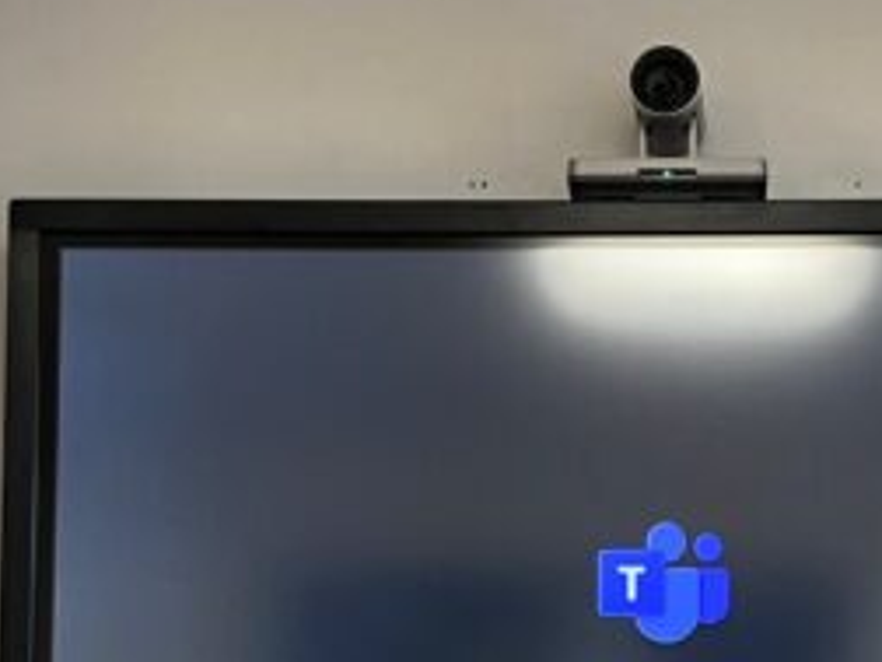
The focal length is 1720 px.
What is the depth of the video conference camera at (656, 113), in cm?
260.5
